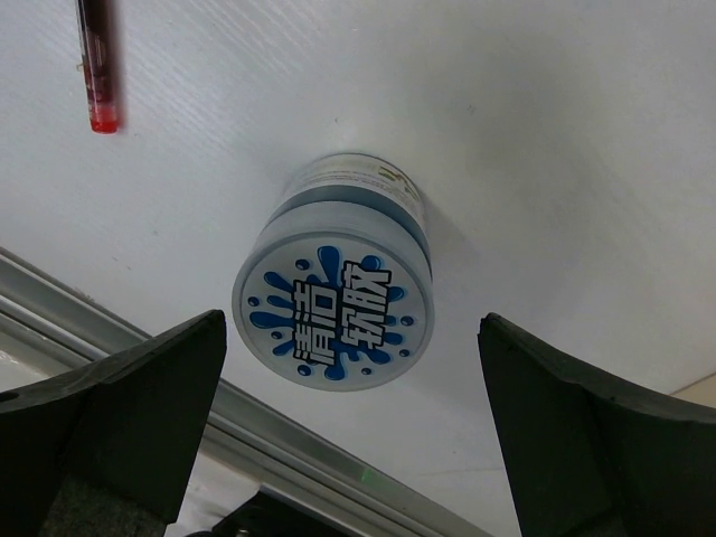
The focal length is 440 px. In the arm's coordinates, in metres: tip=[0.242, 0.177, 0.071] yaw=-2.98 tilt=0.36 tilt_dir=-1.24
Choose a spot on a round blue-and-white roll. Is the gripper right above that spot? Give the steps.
Round blue-and-white roll: pixel (332, 302)
Where the gripper would land: (350, 321)
Error right in the image ≈ -0.005 m
Error up in the image ≈ 0.015 m
Image right, in the arm's axes = (cos(yaw), sin(yaw)) = (cos(-2.98), sin(-2.98)) = (-0.987, -0.161)
Image up, in the arm's axes = (-sin(yaw), cos(yaw)) = (0.161, -0.987)
Move = error right · image right + error up · image up = -0.005 · (-0.987, -0.161) + 0.015 · (0.161, -0.987) = (0.007, -0.014) m
New position = tip + move = (0.242, 0.177) + (0.007, -0.014) = (0.249, 0.163) m
Length of the move = √(0.007² + (-0.014)²) = 0.016 m
Lined up (within 0.02 m)? 0.016 < 0.02, so yes
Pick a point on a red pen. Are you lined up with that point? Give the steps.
Red pen: pixel (99, 62)
Where the gripper would land: (350, 321)
Error right in the image ≈ -0.098 m
Error up in the image ≈ 0.077 m
Image right, in the arm's axes = (cos(yaw), sin(yaw)) = (cos(-2.98), sin(-2.98)) = (-0.987, -0.161)
Image up, in the arm's axes = (-sin(yaw), cos(yaw)) = (0.161, -0.987)
Move = error right · image right + error up · image up = -0.098 · (-0.987, -0.161) + 0.077 · (0.161, -0.987) = (0.109, -0.060) m
New position = tip + move = (0.242, 0.177) + (0.109, -0.060) = (0.351, 0.117) m
Length of the move = √(0.109² + (-0.060)²) = 0.124 m
Lined up (within 0.02 m)? 0.124 ≥ 0.02, so no
